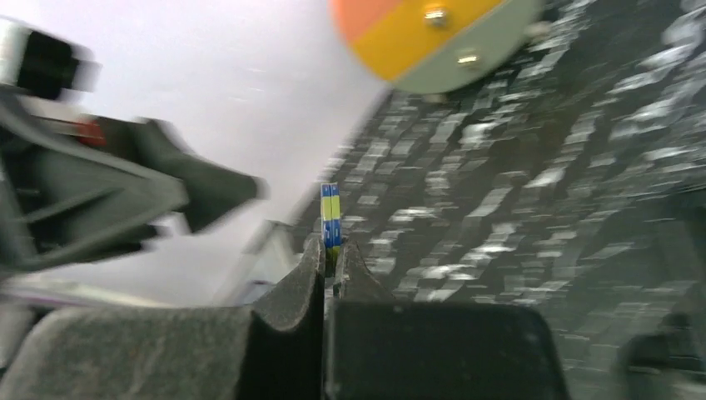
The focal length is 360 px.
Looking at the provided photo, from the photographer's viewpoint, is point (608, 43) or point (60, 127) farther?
point (608, 43)

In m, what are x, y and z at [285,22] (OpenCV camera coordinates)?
(-0.113, -0.300, 0.596)

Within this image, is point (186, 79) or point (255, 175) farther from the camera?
point (255, 175)

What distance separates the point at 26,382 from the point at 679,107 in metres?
0.446

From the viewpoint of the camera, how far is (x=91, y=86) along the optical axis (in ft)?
1.796

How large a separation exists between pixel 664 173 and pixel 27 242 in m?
0.451

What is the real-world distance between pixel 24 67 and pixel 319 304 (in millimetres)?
265

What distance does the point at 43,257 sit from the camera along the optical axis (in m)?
0.174

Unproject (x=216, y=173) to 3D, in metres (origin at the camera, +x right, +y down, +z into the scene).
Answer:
(-0.102, -0.022, 0.267)

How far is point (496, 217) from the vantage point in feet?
1.360

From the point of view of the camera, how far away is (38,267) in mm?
175

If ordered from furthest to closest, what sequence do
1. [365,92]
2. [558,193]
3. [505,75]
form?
[365,92] → [505,75] → [558,193]

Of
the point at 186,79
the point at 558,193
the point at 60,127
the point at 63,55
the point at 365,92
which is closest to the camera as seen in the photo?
the point at 60,127

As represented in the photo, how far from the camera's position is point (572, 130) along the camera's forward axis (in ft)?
1.277

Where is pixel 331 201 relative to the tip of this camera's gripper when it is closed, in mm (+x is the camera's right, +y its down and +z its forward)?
(-2, -19, 10)

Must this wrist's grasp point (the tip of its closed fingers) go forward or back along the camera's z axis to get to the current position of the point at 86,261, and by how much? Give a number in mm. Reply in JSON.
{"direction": "forward", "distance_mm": 43}

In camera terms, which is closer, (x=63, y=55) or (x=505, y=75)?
(x=63, y=55)

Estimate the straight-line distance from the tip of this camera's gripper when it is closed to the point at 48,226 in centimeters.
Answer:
14.8

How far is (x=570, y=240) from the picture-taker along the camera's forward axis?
345 mm

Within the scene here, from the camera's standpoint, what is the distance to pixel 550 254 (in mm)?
353

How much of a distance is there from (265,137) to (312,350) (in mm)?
666

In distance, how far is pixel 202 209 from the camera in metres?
0.262

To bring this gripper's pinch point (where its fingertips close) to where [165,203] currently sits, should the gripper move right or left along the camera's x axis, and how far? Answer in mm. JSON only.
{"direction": "left", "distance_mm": 84}

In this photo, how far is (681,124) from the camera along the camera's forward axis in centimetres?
31.6

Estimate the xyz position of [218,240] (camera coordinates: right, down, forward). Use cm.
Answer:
(-28.6, 7.8, 76.3)

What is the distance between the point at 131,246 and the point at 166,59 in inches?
18.11

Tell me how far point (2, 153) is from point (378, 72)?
41.6 centimetres
